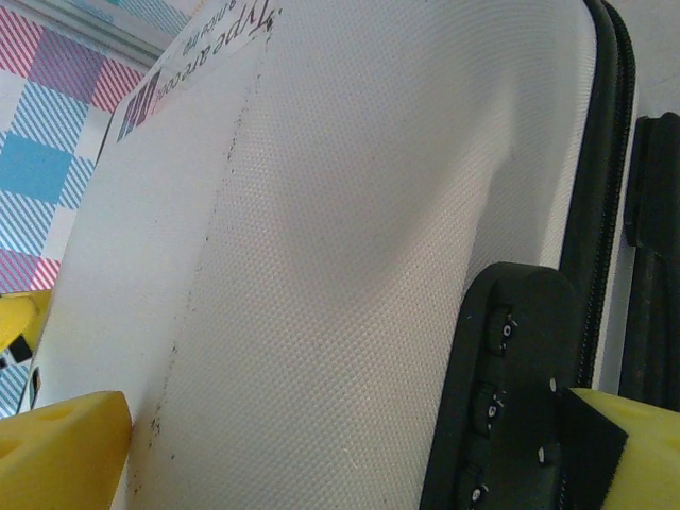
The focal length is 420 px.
the black combination lock at 510,393 horizontal offset from tool tip: 32mm right.
the shell at 351,266 distance (gripper tips): 37mm.
distance from camera to the black combination lock at 510,393: 79mm.
